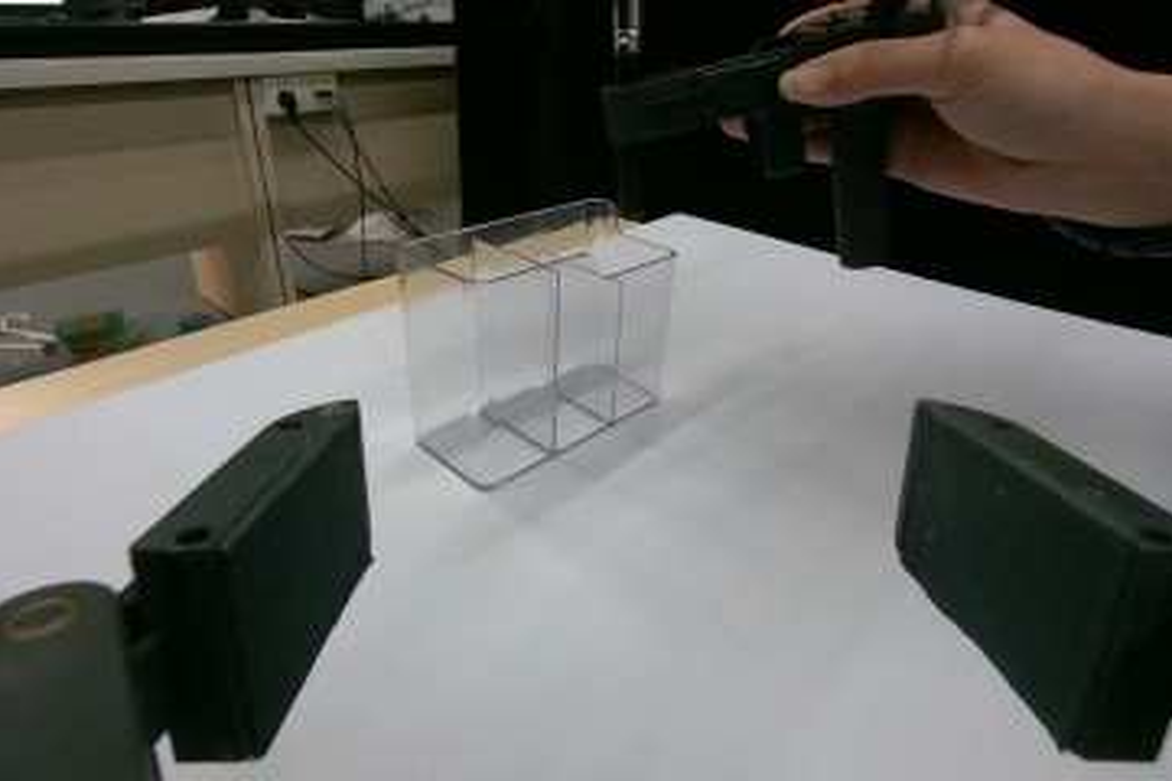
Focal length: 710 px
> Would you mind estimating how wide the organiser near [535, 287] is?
13.3 cm.
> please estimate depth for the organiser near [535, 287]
29.1 cm.
